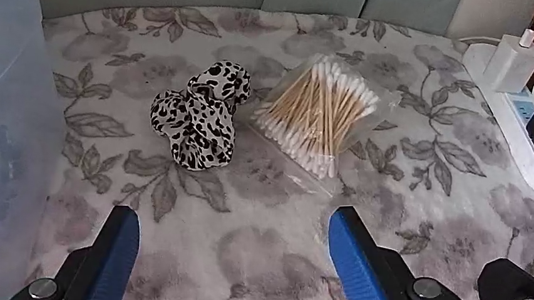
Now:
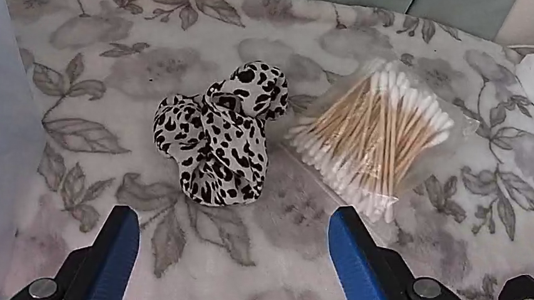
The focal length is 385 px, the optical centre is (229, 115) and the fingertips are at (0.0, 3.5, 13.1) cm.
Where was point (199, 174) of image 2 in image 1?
[185, 146]
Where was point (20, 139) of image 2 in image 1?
[46, 130]
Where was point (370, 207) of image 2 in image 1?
[316, 166]
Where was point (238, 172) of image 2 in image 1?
[213, 141]
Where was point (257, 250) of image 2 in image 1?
[231, 200]
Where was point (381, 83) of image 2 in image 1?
[319, 71]
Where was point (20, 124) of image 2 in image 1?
[45, 119]
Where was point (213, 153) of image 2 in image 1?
[194, 128]
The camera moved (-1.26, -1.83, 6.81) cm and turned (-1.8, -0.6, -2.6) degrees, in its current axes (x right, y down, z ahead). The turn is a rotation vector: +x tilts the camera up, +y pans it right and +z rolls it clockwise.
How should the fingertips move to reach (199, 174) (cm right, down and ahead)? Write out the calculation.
Same point in image 1: (185, 146)
Lens distortion: small
Without the rotation = (185, 146) rotated by (1.8, 0.6, 2.6) degrees = (188, 132)
Parallax in y = 132 - 174 = -42 px
Pixels from centre = 132 - 115 = 17 px
Depth = (focal length * move down - pixels from centre * move ahead) / parallax = (385 * (-1.83) - 17 * 6.81) / (-42) = (-704.55 - 115.77) / (-42) = -820.32 / (-42) = 19.5 cm
Right of the camera = (x - centre x) * depth / focal length = (199 - 229) * 19.5 / 385 = -1.5 cm
Down from the camera = (y - centre y) * depth / focal length = (174 - 115) * 19.5 / 385 = 3.0 cm
From the fingertips = (right, down, depth) - fingertips = (-1.5, 3.0, 19.5) - (0.0, 3.5, 13.1) = (-1.5, -0.5, 6.4) cm
Between the fingers? no
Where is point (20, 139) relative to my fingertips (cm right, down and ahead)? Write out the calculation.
Same point in image 1: (46, 130)
Lens distortion: too large to triangulate
Estimated depth ~ 17.8 cm
Right of the camera ~ -10.8 cm
Down from the camera ~ 1.3 cm
From the fingertips = (right, down, depth) - fingertips = (-10.8, 1.3, 17.8) - (0.0, 3.5, 13.1) = (-10.8, -2.2, 4.7) cm
Between the fingers? no
